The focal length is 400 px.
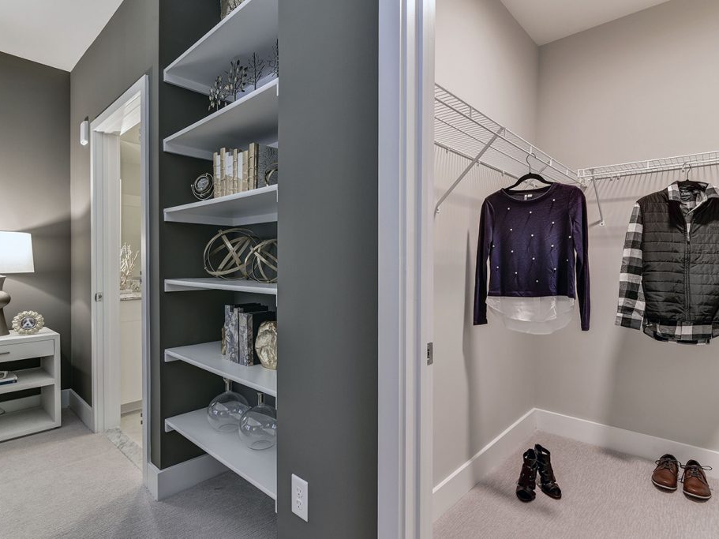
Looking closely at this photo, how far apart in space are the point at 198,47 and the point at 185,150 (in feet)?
1.60

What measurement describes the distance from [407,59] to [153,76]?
154 centimetres

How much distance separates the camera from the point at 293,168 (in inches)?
48.8

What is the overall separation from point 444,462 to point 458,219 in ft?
3.77

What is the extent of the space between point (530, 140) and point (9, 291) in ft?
12.5

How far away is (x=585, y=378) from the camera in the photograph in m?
2.57

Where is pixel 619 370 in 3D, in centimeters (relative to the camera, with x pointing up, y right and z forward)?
(-61, 156, 247)

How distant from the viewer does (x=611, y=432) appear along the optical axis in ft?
8.12

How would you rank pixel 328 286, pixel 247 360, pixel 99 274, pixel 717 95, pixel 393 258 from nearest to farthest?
pixel 393 258 → pixel 328 286 → pixel 247 360 → pixel 717 95 → pixel 99 274

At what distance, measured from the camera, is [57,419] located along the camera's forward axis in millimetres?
2676

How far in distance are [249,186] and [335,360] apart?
34.6 inches

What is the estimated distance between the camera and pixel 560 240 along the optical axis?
1.96 m

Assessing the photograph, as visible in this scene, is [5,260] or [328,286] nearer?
[328,286]

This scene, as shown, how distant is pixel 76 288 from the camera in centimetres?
295

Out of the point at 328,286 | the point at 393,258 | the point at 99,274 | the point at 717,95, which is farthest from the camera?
the point at 99,274

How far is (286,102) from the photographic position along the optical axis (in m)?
1.26

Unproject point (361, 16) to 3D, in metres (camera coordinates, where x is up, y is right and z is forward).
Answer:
(0.67, 0.00, 1.05)

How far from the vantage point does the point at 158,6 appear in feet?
6.08

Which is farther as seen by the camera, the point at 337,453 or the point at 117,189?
the point at 117,189

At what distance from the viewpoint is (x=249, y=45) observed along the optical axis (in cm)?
165

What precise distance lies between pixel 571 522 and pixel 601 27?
8.94 ft

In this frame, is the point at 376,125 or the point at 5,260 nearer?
the point at 376,125

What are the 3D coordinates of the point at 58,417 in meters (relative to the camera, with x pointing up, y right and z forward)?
(-1.01, -2.06, 2.68)
